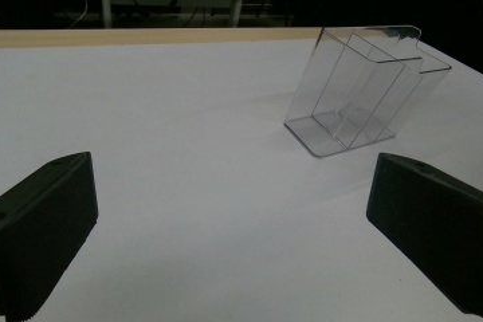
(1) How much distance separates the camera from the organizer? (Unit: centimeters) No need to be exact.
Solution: The depth is 22 cm.
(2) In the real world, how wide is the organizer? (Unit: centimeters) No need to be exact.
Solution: Roughly 16 cm.
